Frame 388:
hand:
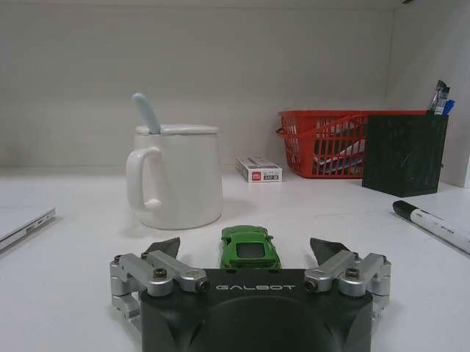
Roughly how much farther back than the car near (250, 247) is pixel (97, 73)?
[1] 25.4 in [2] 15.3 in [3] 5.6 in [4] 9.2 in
[2] 15.3 in
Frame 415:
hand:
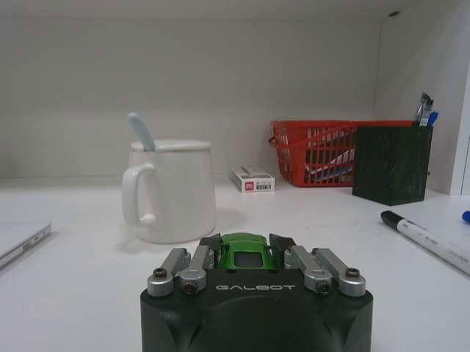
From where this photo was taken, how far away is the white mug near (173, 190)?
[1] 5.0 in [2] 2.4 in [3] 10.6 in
[3] 10.6 in
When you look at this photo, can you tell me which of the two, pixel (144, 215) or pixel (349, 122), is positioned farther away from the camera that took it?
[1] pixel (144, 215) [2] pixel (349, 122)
[2] pixel (349, 122)
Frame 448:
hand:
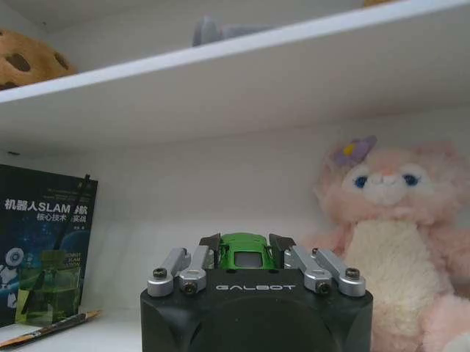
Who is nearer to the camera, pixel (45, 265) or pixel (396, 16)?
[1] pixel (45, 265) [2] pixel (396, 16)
[2] pixel (396, 16)
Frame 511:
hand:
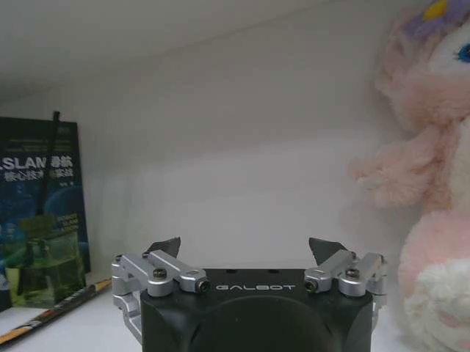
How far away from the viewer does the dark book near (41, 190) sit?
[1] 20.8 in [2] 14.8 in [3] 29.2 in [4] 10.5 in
[2] 14.8 in
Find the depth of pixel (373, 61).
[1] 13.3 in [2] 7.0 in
[1] 13.3 in
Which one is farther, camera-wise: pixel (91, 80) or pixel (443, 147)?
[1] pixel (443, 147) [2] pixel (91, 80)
[2] pixel (91, 80)
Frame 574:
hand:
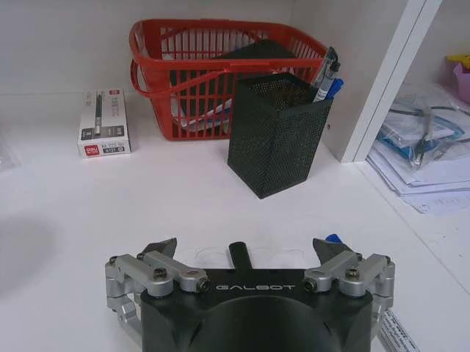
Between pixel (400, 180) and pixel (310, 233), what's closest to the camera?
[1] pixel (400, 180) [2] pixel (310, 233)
[2] pixel (310, 233)
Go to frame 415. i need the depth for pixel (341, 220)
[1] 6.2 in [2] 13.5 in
[2] 13.5 in
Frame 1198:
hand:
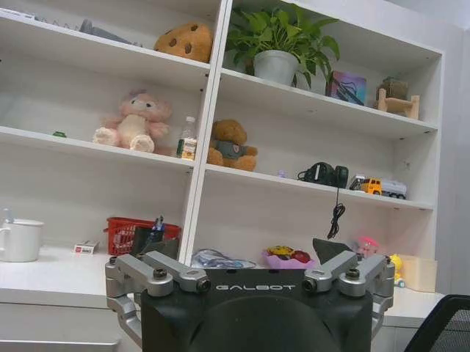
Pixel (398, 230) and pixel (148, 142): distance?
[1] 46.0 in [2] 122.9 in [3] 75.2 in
[1] 46.0 in
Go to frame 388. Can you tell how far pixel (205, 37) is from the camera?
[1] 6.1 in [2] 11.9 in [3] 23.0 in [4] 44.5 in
[3] 23.0 in
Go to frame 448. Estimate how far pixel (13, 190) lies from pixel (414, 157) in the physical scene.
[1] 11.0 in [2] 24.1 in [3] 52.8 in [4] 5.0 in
[2] 24.1 in
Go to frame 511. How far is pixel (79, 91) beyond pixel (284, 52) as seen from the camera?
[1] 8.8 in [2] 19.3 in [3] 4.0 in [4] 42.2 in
[3] 4.0 in
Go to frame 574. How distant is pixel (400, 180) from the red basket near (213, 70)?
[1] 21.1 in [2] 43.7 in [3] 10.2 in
[3] 10.2 in
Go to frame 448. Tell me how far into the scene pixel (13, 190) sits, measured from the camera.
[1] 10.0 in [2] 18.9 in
[2] 18.9 in
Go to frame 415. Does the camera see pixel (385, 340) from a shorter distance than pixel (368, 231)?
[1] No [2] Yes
[2] Yes
